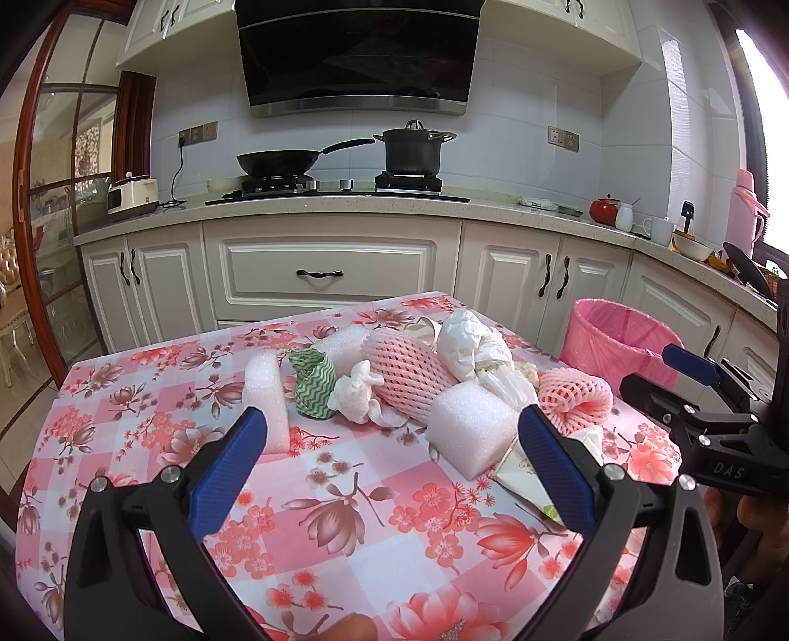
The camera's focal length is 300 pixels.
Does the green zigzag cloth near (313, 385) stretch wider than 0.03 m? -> yes
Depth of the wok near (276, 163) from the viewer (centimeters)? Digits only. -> 85.4
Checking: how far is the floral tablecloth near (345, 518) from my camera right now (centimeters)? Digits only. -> 20.8
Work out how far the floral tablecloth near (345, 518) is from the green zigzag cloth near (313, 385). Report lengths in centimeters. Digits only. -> 13.5
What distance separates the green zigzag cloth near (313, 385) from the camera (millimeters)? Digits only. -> 294
